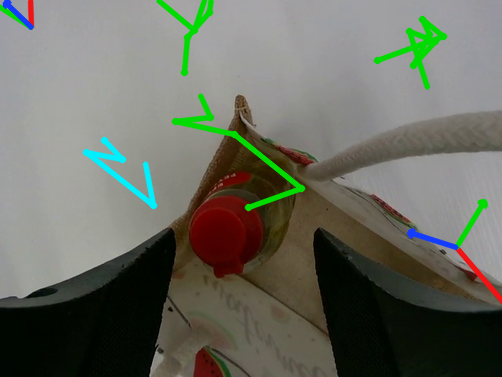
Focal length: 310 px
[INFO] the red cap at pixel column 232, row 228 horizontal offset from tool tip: Left 3 mm.
